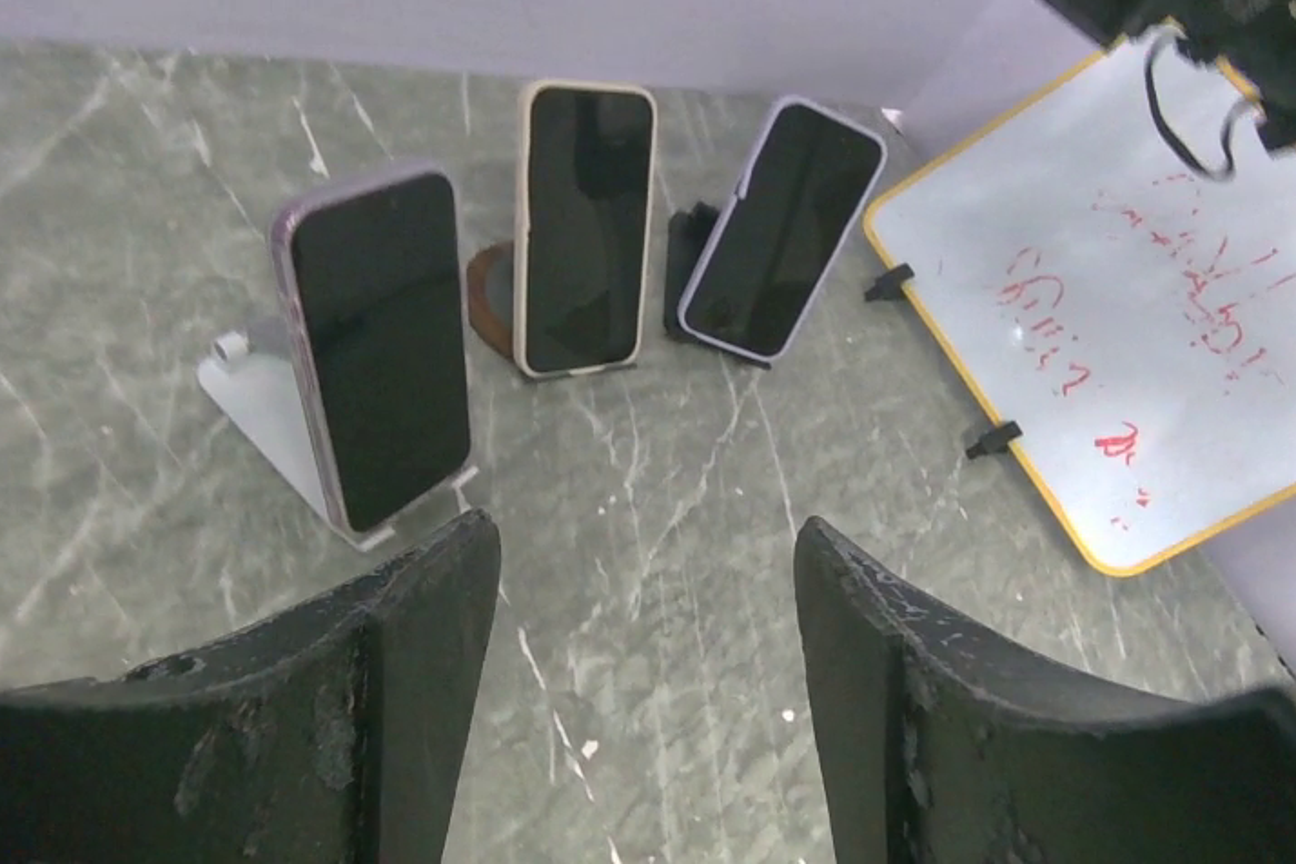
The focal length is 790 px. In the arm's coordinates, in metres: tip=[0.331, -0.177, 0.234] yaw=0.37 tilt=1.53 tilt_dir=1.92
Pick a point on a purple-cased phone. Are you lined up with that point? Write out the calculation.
Purple-cased phone: at (788, 102)
Going straight down, the gripper lands at: (410, 775)
Gap right in the picture ≈ 0.107 m
Gap up in the picture ≈ 0.329 m
Picture right, in the arm's axes = (cos(yaw), sin(yaw)) = (cos(0.37), sin(0.37)) = (0.932, 0.362)
Picture up, in the arm's axes = (-sin(yaw), cos(yaw)) = (-0.362, 0.932)
Move = gap right · picture right + gap up · picture up = 0.107 · (0.932, 0.362) + 0.329 · (-0.362, 0.932) = (-0.019, 0.345) m
Goal = tip + move = (0.331, -0.177) + (-0.019, 0.345) = (0.312, 0.168) m
Distance to move = √((-0.019)² + 0.345²) = 0.346 m
Lined up (within 0.02 m)? 0.346 ≥ 0.02, so no
